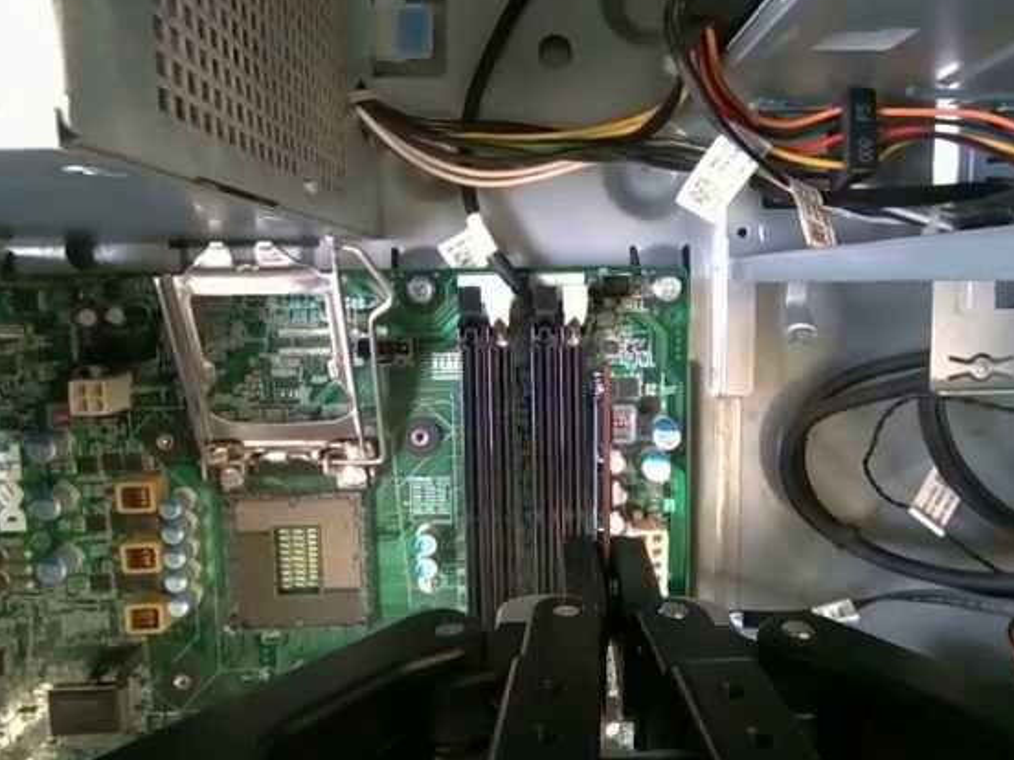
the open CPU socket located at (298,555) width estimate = 4.0 centimetres
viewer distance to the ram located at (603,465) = 21.1 centimetres
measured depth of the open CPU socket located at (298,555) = 21.7 centimetres
